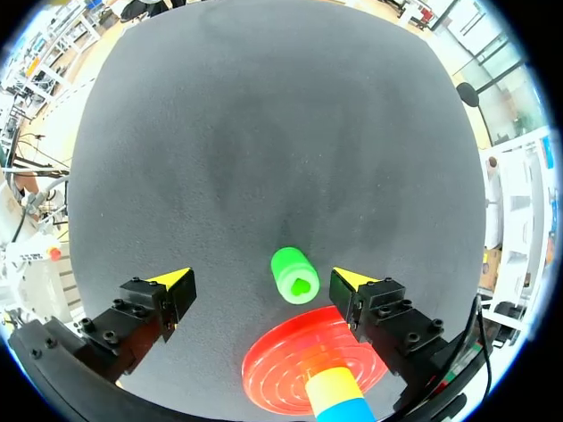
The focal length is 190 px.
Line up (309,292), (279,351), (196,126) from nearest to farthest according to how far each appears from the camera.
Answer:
(309,292), (279,351), (196,126)

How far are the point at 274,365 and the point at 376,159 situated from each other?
206mm

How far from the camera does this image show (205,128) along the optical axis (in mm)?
144

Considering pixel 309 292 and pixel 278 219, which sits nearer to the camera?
pixel 309 292

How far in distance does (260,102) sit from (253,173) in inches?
2.69

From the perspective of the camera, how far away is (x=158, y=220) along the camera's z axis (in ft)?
0.45

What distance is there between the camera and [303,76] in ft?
0.51

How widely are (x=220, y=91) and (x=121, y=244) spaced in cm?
17.8

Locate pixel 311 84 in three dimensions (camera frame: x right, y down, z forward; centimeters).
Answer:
(3.2, -12.4, 15.4)

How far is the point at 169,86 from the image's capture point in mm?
141

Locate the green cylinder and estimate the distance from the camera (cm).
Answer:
[294, 276], 9.5 cm

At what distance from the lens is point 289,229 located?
0.483 feet

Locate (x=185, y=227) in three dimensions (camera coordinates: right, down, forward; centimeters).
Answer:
(-7.8, 1.4, 14.0)

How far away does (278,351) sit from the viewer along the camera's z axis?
0.12m

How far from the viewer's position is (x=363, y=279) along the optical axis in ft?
0.28

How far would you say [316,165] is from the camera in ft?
0.50

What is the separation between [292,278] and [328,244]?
0.212ft

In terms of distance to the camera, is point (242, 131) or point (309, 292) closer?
point (309, 292)
